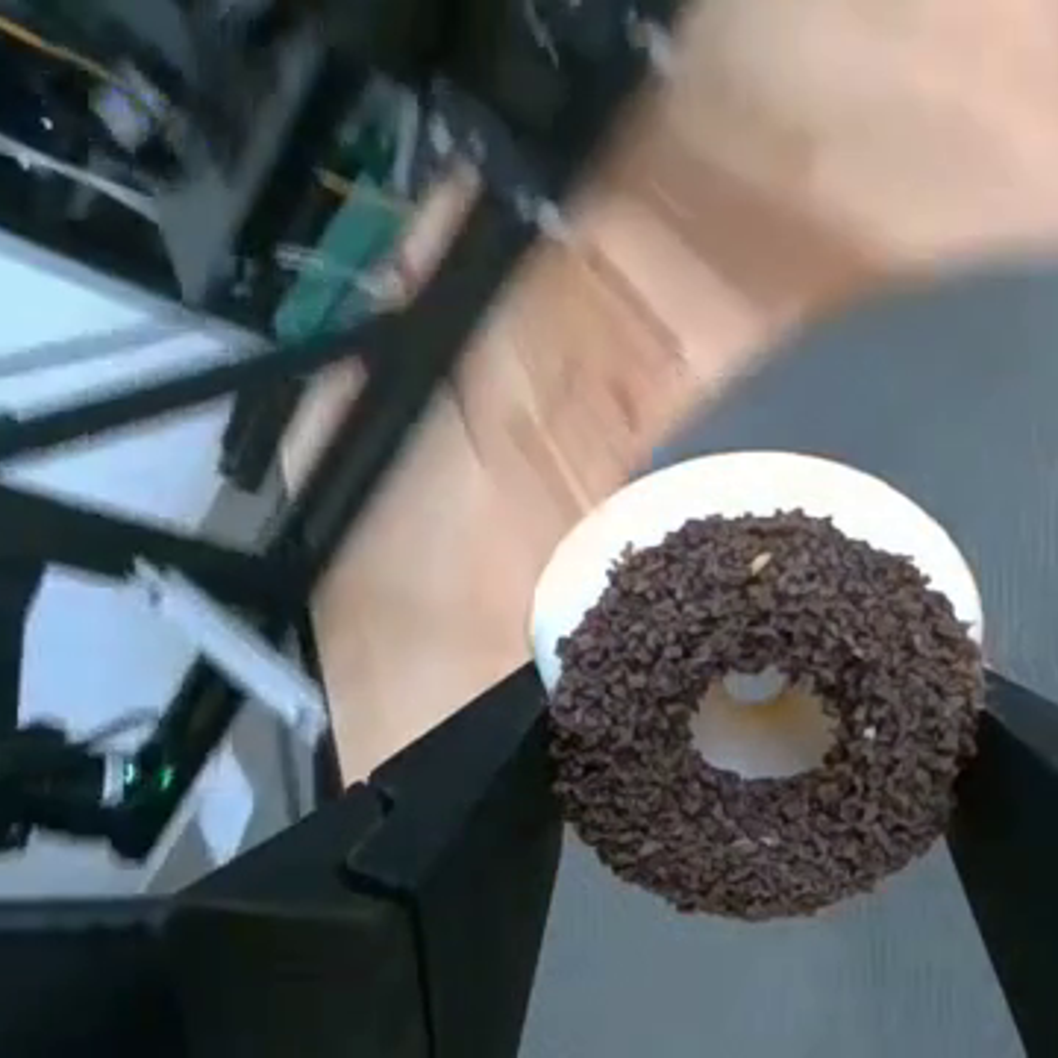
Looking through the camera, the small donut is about 3 inches away.
